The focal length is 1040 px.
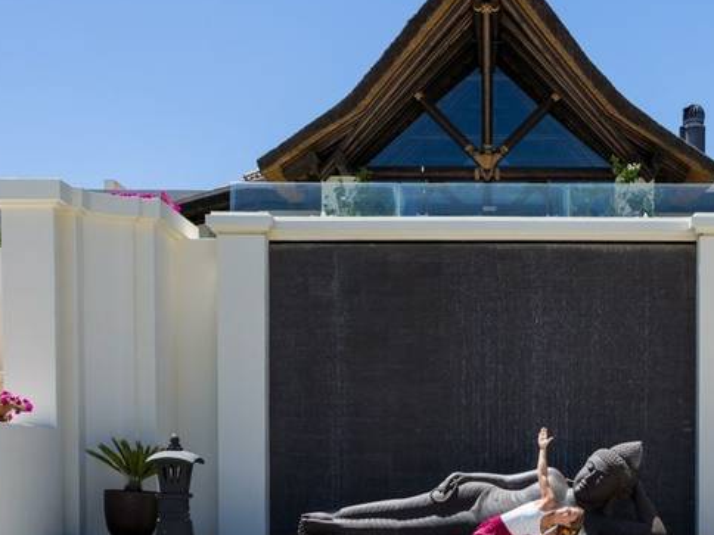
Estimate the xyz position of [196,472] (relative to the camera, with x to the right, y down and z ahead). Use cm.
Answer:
(-171, 221, 1133)

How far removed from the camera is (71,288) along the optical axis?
10681 mm

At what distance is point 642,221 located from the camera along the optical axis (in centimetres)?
1108

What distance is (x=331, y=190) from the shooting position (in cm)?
1180

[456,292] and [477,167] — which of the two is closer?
[456,292]

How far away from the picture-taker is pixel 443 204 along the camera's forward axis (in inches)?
454

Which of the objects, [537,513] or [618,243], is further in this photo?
[618,243]

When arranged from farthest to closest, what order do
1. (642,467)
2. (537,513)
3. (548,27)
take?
(548,27) > (642,467) > (537,513)

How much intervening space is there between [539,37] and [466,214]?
713cm

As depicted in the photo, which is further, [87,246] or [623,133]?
[623,133]

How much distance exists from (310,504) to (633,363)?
149 inches

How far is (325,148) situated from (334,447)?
8.64m

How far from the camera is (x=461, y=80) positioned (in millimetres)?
19277

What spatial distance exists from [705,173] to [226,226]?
34.3ft

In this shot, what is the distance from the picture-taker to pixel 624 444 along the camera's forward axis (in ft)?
32.3

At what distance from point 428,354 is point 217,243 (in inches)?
102

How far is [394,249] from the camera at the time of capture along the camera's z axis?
11403mm

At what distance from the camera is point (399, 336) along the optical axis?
36.8 feet

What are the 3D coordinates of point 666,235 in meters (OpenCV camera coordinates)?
(3.34, -0.36, 11.02)

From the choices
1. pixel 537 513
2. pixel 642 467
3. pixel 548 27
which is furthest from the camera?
pixel 548 27

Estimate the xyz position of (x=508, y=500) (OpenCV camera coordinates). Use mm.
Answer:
(1399, 2159, 9453)

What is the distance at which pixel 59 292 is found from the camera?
1056 centimetres

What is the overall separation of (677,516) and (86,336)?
21.0 ft
